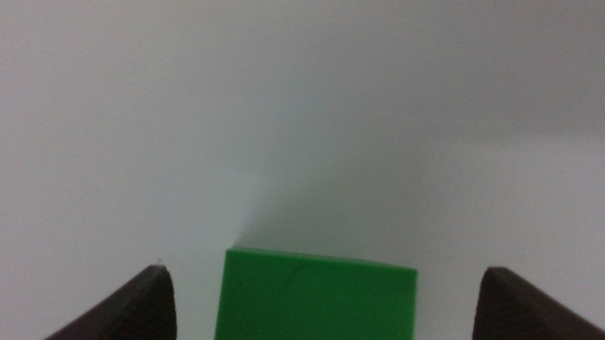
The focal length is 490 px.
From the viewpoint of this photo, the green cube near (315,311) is 13.5 centimetres away.
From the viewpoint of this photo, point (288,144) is 17.5 centimetres away.
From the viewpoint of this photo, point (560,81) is 19.3 centimetres away.
